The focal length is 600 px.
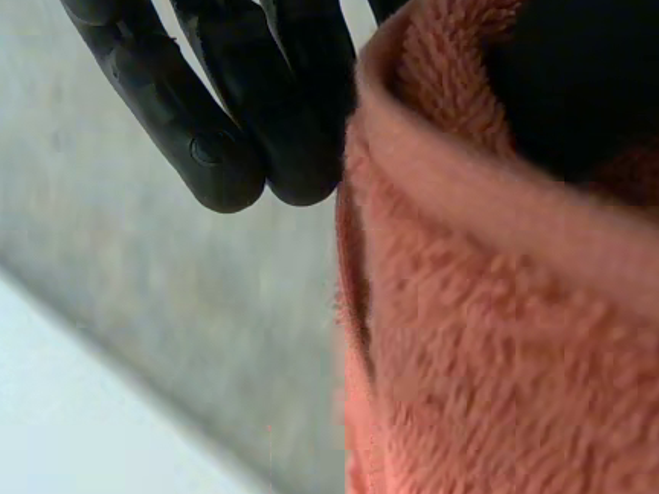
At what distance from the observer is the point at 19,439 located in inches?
20.84

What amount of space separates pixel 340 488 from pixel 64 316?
272 millimetres

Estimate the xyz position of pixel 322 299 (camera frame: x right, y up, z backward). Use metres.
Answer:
(-0.005, -0.042, -0.489)

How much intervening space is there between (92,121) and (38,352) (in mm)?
201

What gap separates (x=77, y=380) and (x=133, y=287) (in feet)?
0.306

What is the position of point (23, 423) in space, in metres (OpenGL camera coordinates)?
(-0.257, -0.148, -0.529)

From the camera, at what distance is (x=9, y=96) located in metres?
0.512

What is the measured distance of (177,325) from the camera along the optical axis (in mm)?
511

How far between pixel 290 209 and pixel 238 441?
0.198 meters

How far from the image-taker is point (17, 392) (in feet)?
1.736

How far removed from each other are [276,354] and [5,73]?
1.072 ft

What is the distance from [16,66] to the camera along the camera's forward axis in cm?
50.7

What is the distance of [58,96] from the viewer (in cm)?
50.3

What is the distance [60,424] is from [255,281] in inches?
8.18

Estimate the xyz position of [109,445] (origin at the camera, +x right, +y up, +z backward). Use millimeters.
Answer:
(-183, -166, -523)

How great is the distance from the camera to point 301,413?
1.655ft

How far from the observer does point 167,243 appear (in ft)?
1.650

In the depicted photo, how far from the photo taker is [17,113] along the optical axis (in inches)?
20.15
